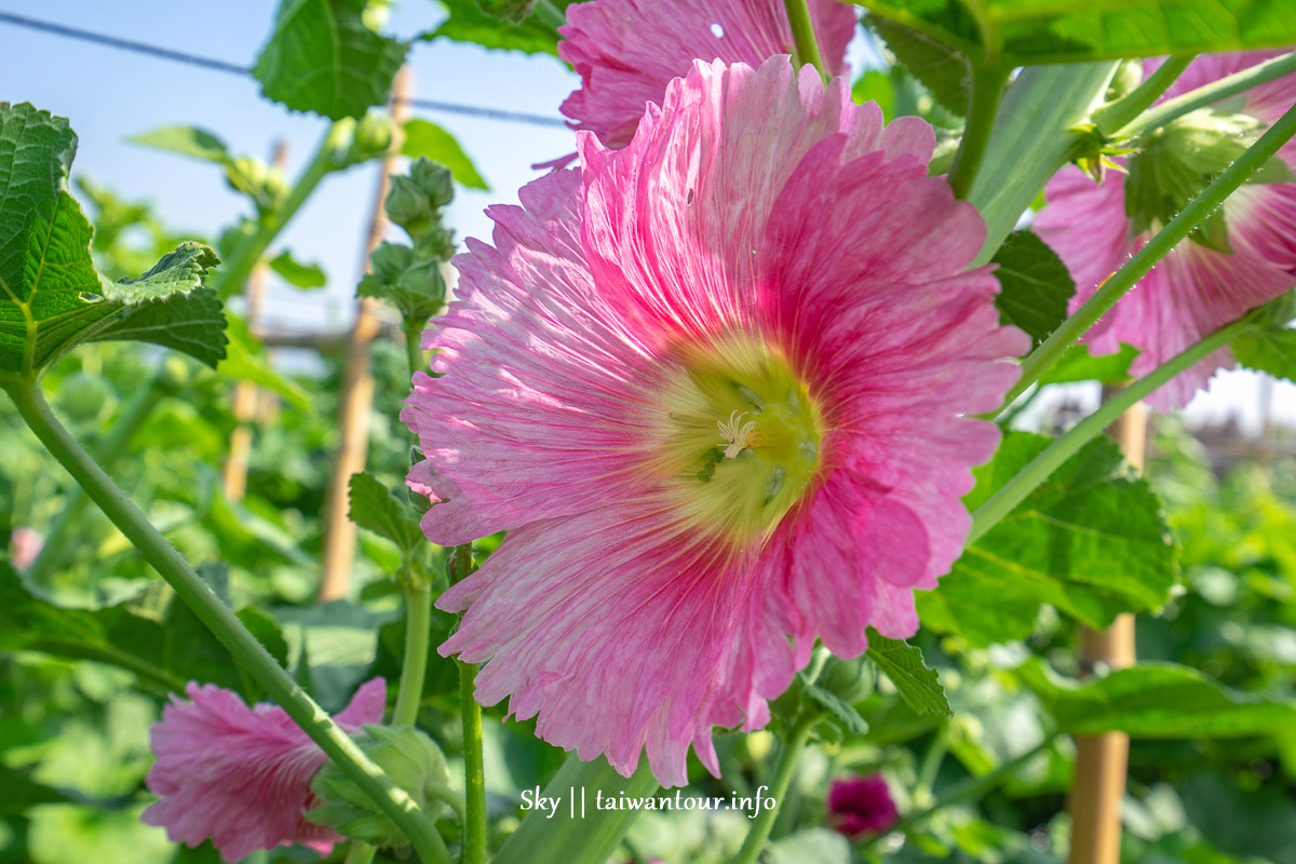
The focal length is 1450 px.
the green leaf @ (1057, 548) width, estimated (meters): 0.065
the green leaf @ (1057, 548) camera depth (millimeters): 349
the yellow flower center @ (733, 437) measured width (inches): 1.2
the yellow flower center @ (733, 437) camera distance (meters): 0.256
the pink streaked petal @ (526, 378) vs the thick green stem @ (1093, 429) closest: pink streaked petal
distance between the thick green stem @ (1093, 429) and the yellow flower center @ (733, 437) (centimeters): 6.8
